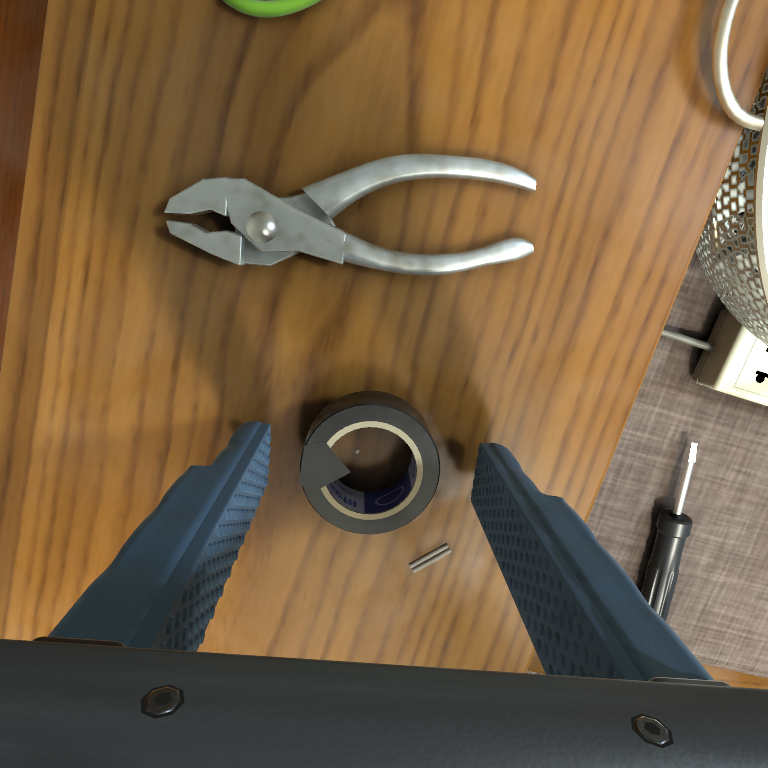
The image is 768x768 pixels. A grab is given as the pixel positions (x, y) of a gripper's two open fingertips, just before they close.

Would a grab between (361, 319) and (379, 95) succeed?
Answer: Yes

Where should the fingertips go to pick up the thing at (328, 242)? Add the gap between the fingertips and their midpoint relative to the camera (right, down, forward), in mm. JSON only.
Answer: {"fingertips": [[350, 88], [363, 333]], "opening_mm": 83, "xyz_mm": [-9, -59, 194]}

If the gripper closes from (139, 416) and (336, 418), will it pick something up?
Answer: No

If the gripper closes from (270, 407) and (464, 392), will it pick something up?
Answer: No

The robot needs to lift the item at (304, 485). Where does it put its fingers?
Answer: [[275, 460], [464, 451]]

